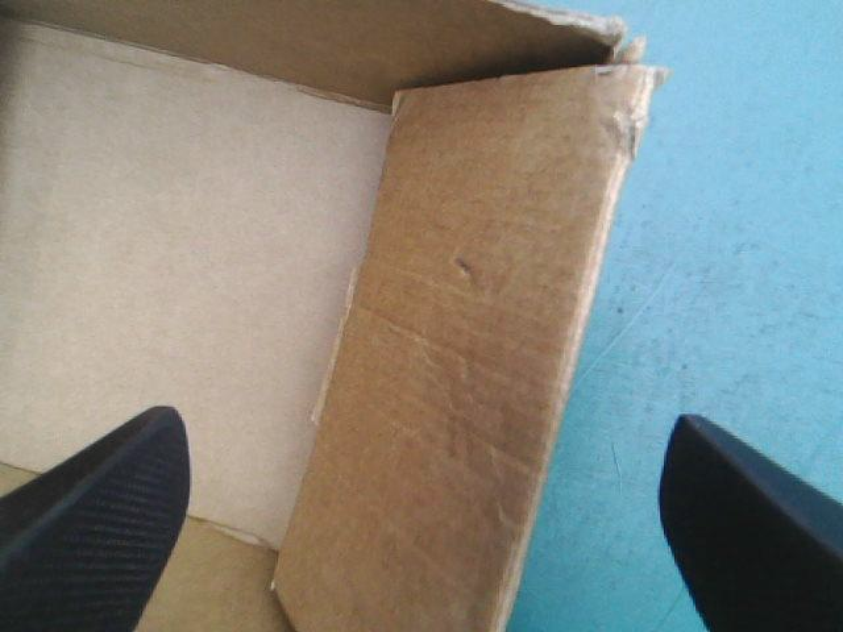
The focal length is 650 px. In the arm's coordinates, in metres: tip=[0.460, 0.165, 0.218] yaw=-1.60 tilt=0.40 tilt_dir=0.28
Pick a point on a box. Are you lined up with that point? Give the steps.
Box: at (203, 154)
Going straight down, the gripper lands at: (464, 376)
Offset right in the image ≈ -0.101 m
Offset up in the image ≈ 0.083 m
Image right, in the arm's axes = (cos(yaw), sin(yaw)) = (cos(-1.60), sin(-1.60)) = (-0.029, -1.000)
Image up, in the arm's axes = (-sin(yaw), cos(yaw)) = (1.000, -0.029)
Move = offset right · image right + offset up · image up = -0.101 · (-0.029, -1.000) + 0.083 · (1.000, -0.029) = (0.086, 0.099) m
Goal = tip + move = (0.460, 0.165) + (0.086, 0.099) = (0.546, 0.264) m
Distance to move = √(0.086² + 0.099²) = 0.131 m
Lined up (within 0.02 m)? 0.131 ≥ 0.02, so no
